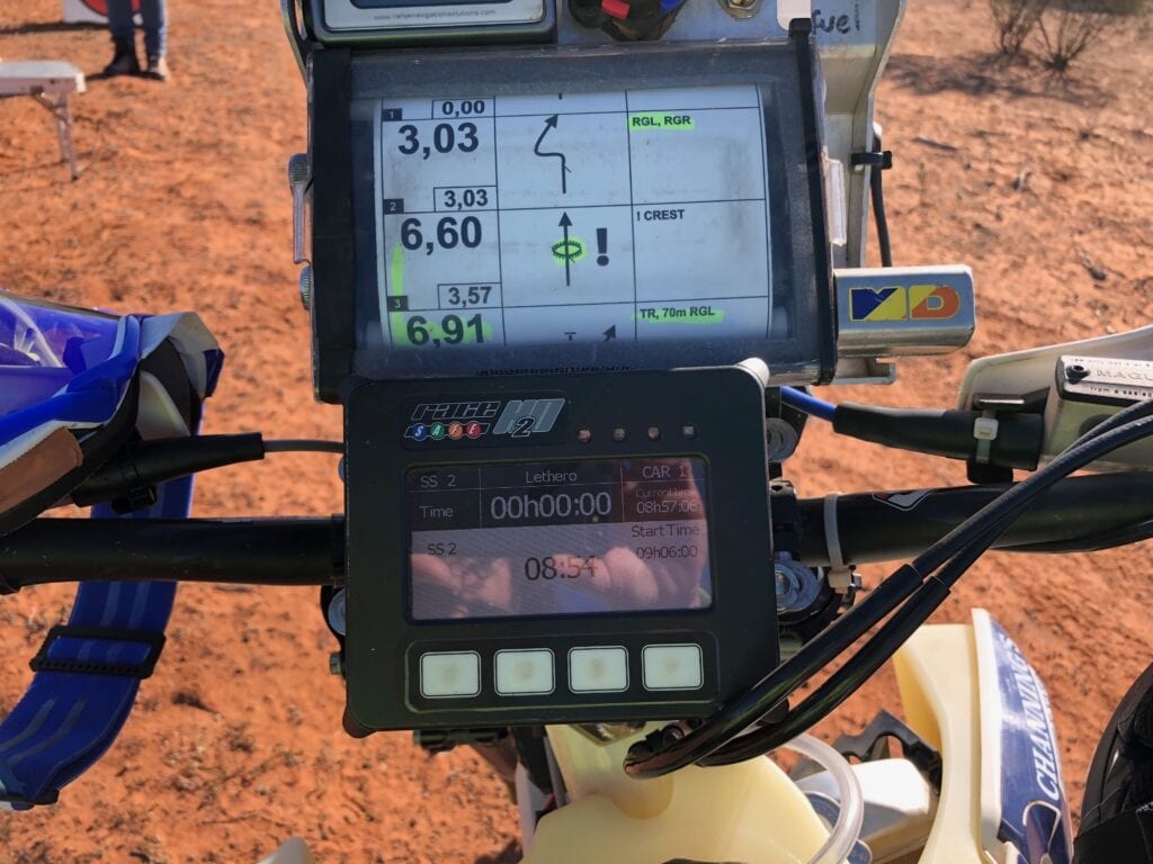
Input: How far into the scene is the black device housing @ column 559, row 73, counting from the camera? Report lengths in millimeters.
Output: The camera is 612 mm from the black device housing @ column 559, row 73.
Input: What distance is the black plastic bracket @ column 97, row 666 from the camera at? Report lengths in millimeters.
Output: 713 mm or so.
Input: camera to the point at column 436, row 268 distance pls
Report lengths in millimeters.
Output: Approximately 600 mm.
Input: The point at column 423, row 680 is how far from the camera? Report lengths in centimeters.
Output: It's roughly 55.5 cm from the lens.
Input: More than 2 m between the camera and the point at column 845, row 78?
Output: no
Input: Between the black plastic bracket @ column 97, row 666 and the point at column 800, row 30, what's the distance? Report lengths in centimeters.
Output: That's roughly 41.1 cm.
